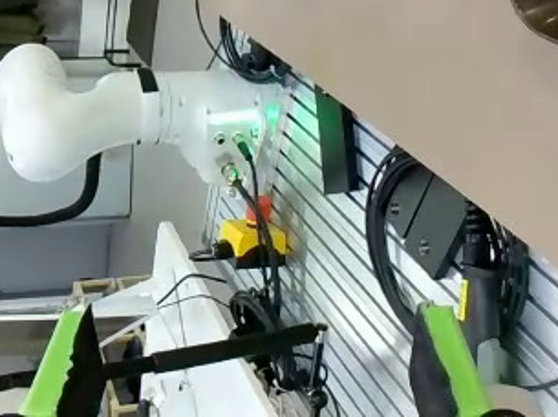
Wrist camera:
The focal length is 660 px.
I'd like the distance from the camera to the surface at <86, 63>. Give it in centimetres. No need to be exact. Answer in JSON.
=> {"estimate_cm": 409}
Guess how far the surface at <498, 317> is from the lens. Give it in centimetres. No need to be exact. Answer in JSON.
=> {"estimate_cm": 57}
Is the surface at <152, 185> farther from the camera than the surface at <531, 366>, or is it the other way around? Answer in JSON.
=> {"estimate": "surface at <152, 185>"}
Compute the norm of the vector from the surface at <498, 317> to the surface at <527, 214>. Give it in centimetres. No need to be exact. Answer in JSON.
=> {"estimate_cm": 22}
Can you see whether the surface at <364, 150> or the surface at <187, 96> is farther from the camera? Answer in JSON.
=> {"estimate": "surface at <187, 96>"}
